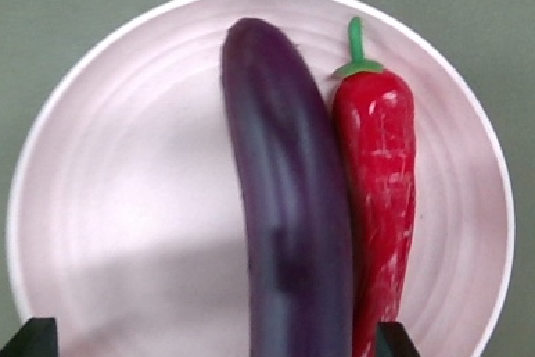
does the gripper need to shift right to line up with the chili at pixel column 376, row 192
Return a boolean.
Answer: True
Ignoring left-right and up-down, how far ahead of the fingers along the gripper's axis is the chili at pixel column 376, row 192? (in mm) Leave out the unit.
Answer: 37
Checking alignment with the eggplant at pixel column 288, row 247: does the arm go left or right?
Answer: right
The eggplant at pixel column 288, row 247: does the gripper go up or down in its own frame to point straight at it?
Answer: up
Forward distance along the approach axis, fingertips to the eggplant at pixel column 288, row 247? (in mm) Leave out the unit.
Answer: 18
